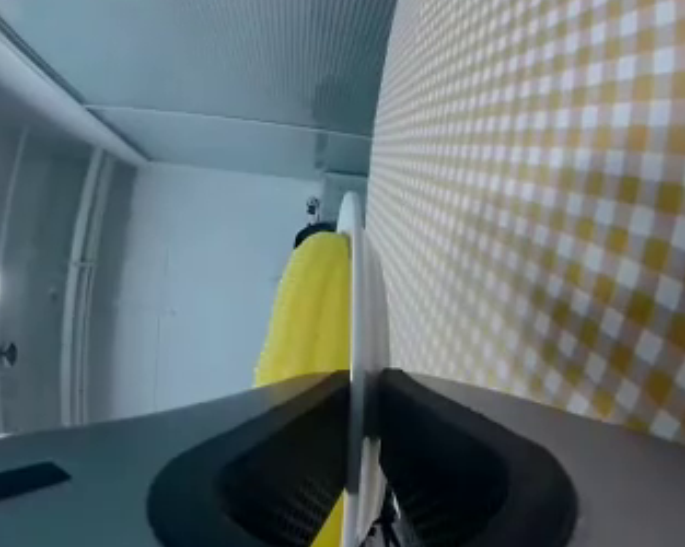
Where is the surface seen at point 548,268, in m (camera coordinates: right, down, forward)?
(0.104, 0.000, 0.152)

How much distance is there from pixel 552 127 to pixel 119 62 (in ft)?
5.786

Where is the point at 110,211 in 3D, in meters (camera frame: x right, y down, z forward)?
(-2.191, -0.505, 2.764)

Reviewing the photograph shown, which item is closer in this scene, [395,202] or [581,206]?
[581,206]

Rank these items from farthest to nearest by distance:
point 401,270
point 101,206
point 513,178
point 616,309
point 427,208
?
point 101,206
point 401,270
point 427,208
point 513,178
point 616,309

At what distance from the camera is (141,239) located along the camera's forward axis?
2800 millimetres

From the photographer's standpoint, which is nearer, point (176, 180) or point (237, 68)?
point (237, 68)

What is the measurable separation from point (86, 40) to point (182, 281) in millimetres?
2141

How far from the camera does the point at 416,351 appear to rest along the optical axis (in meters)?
0.342

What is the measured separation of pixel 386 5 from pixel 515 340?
1.043 meters

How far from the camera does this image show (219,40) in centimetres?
102.4

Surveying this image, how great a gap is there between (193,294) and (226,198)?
0.901 metres

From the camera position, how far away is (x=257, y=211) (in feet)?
9.316

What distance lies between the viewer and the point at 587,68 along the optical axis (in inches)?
4.43

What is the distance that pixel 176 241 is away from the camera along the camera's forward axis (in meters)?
2.822

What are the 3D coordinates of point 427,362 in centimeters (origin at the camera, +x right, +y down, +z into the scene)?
(7.9, 8.5, 30.8)

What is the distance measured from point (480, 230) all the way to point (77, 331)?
10.402ft

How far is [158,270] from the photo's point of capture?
9.290ft

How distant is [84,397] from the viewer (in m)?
2.481

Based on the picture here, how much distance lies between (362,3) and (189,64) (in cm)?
84.4

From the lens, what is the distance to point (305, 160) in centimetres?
232.3

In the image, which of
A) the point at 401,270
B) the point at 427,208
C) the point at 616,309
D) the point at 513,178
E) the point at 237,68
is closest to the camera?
the point at 616,309

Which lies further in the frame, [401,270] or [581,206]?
[401,270]
